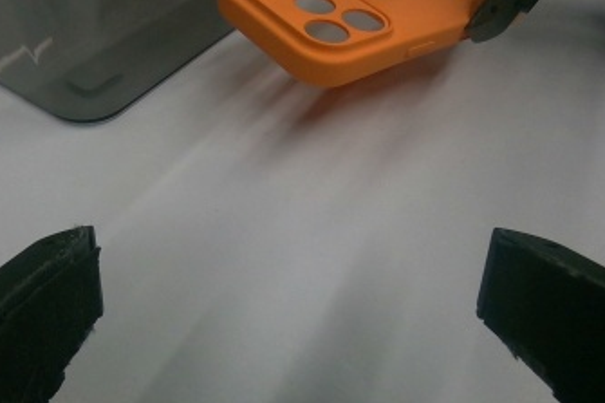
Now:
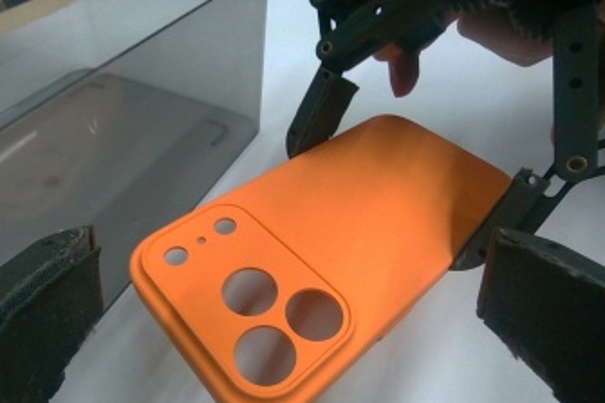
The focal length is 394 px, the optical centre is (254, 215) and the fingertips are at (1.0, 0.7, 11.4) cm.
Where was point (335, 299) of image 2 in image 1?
[377, 15]
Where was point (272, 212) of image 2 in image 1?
out of view
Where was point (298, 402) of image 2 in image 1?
[354, 56]
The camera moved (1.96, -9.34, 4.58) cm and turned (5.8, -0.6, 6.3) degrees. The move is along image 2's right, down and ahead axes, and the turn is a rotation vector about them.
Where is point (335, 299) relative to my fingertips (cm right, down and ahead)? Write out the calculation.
Match in image 1: (377, 15)
Lens distortion: small
Corrected for the turn = (377, 15) rotated by (-5.8, 0.6, -6.3) degrees = (356, 51)
Parallax in y = 51 - 299 = -248 px
Pixels from centre = 51 - 215 = -164 px
Depth = (focal length × move down - pixels from centre × move ahead) / parallax = (394 × (-9.34) - (-164) × 4.58) / (-248) = (-3679.96 - (-751.12)) / (-248) = -2928.84 / (-248) = 11.8 cm
Right of the camera = (x - centre x) × depth / focal length = (335 - 254) × 11.8 / 394 = 2.4 cm
Down from the camera = (y - centre y) × depth / focal length = (299 - 215) × 11.8 / 394 = 2.5 cm
Offset = (right, down, depth) - fingertips = (2.4, 2.5, 11.8) - (1.0, 0.7, 11.4) = (1.4, 1.8, 0.4) cm
If I closed now, would that point be between the fingertips? no
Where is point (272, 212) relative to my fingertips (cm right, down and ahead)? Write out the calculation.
Match in image 1: out of view, so can't triangulate
Estimated depth ≈ 14.6 cm
Right of the camera = (x - centre x) × depth / focal length = (272 - 254) × 14.6 / 394 = 0.7 cm
Down from the camera = (y - centre y) × depth / focal length = (212 - 215) × 14.6 / 394 = -0.1 cm
Offset = (right, down, depth) - fingertips = (0.7, -0.1, 14.6) - (1.0, 0.7, 11.4) = (-0.3, -0.8, 3.2) cm
If I closed now, would that point be between the fingertips? no
